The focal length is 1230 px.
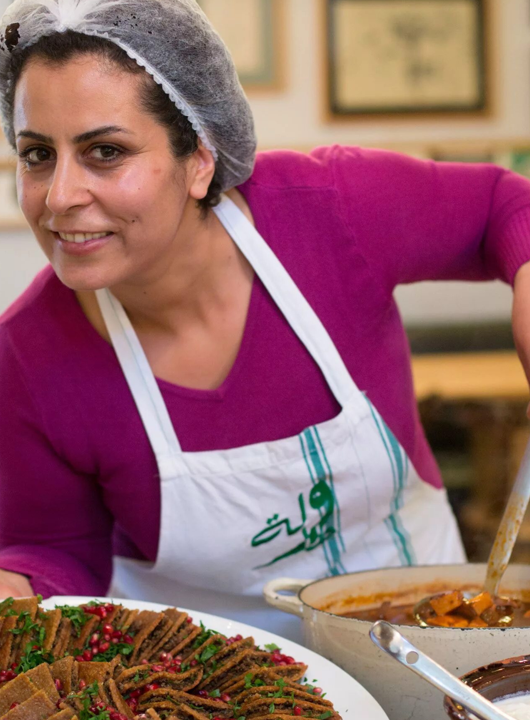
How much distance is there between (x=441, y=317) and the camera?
6.16 meters

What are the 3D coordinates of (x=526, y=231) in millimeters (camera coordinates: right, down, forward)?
(371, -182, 1755)

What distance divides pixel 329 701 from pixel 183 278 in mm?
759

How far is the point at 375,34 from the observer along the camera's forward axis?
5982 mm

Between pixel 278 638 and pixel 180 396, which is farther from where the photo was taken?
pixel 180 396

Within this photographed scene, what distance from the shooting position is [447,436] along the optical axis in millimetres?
5849

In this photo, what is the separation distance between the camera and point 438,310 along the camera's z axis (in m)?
6.14

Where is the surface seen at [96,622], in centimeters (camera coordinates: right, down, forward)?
(-19, 30, 141)

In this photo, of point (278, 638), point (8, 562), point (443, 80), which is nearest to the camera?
point (278, 638)

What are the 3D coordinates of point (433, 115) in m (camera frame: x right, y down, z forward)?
(0.82, -1.19, 6.04)

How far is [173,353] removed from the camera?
6.09 ft

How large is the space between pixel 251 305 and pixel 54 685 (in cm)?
77

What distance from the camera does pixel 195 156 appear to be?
175 cm

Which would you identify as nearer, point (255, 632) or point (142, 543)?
point (255, 632)

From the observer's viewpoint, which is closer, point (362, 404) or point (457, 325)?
point (362, 404)

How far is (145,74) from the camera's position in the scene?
1625 millimetres

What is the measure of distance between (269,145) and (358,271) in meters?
4.24

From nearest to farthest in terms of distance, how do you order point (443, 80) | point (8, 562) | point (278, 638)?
point (278, 638) < point (8, 562) < point (443, 80)

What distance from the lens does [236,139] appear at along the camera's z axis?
70.5 inches

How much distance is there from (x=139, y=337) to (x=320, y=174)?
379 millimetres

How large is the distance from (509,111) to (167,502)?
4.72 metres

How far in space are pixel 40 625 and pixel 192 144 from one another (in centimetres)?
71

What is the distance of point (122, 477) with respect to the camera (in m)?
1.83
